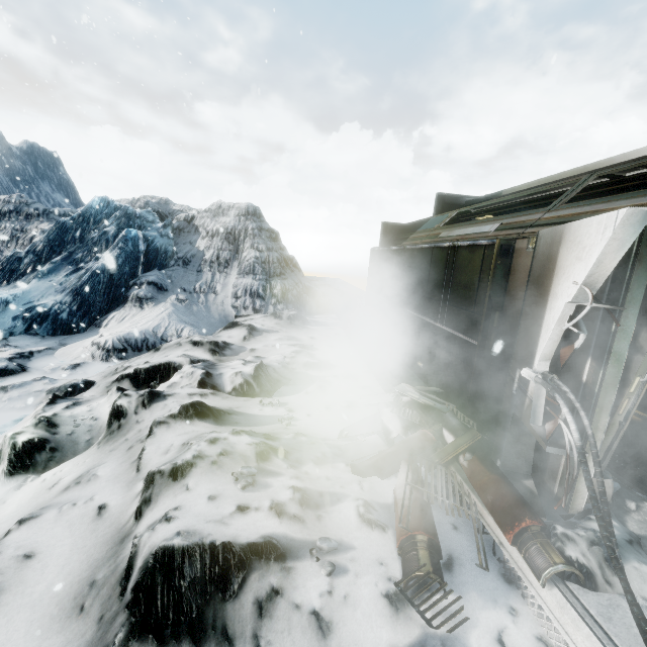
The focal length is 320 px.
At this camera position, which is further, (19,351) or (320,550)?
(19,351)

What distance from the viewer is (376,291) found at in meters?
10.2

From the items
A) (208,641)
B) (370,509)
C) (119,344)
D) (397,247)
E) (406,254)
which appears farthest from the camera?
(119,344)

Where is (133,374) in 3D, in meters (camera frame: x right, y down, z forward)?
(-4.03, 1.08, 6.88)

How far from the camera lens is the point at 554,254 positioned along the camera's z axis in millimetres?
2969

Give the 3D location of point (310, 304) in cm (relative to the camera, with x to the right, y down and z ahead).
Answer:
(-56, -83, 1442)

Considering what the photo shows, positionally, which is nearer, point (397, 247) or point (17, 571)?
point (17, 571)

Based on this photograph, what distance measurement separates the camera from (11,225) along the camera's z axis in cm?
1622

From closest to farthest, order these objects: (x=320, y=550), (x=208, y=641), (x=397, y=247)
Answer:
(x=208, y=641) < (x=320, y=550) < (x=397, y=247)

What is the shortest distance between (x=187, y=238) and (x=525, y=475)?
16870mm

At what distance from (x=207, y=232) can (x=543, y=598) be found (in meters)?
16.5

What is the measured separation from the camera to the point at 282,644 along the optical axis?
7.32ft

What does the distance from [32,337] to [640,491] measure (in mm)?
14708

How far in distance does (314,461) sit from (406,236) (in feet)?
24.7

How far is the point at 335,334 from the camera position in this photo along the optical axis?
35.1 feet

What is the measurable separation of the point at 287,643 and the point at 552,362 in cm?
350

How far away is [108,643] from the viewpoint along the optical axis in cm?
225

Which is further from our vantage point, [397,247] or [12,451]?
[397,247]

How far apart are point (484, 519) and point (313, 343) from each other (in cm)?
679

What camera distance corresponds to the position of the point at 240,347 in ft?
28.6

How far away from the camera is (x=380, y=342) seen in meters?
9.24

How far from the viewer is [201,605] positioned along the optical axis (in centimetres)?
235

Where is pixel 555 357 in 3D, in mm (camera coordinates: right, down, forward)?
(2488, 363, 3469)
